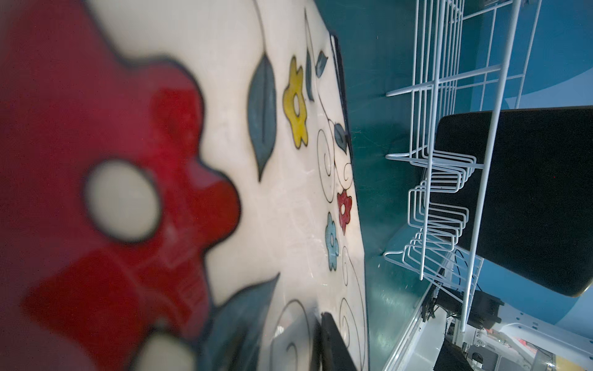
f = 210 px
### Please report the distance between the lens and the spot at (538,59).
A. 14.6 centimetres
B. 28.8 centimetres
C. 56.6 centimetres
C

### How much distance separates the camera from the spot at (413,319)?
A. 56.7 centimetres
B. 119.8 centimetres
C. 253.0 centimetres
A

### distance camera the spot at (534,59)
A. 24.8 centimetres
B. 57.0 centimetres
C. 37.6 centimetres
D. 16.4 centimetres
B

